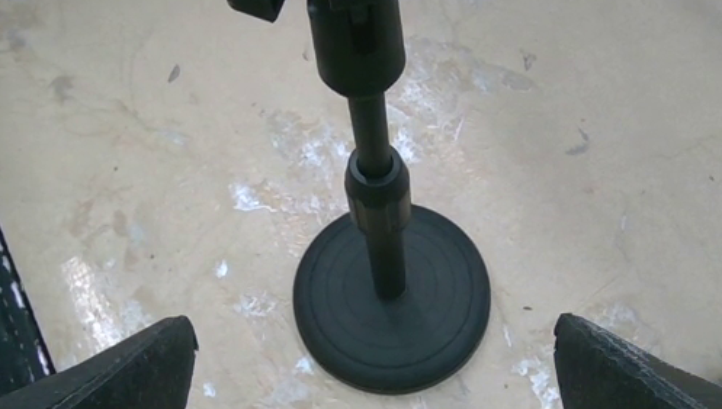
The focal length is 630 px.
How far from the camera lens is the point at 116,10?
1.540ft

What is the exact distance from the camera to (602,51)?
421mm

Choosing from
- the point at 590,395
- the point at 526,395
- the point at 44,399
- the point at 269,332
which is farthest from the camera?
the point at 269,332

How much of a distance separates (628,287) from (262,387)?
21.1 centimetres

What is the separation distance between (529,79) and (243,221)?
0.674ft

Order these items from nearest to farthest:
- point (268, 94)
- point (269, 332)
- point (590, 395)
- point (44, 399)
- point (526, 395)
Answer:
point (44, 399)
point (590, 395)
point (526, 395)
point (269, 332)
point (268, 94)

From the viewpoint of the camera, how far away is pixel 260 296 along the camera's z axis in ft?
1.19

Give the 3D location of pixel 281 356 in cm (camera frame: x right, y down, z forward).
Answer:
(-4.4, 8.4, 34.6)

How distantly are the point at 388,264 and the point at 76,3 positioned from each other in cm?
33.5

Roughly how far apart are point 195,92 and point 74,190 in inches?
3.95

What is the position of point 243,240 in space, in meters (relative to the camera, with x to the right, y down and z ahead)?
(-0.070, 0.022, 0.380)

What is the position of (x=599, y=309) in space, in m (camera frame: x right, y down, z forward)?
(0.133, 0.059, 0.344)

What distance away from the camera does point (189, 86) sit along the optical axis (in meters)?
0.43

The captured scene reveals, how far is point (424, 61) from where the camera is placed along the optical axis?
428 mm

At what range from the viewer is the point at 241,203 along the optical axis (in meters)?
0.39

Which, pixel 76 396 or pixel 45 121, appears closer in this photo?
pixel 76 396

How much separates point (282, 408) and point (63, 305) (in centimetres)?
14.6

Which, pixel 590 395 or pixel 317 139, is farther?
pixel 317 139

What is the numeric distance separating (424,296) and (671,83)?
21.9 cm

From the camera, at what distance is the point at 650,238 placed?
0.36 meters

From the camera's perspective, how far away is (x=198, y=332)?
0.36 metres

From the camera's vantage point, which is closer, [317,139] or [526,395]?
[526,395]

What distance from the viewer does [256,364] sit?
13.57 inches
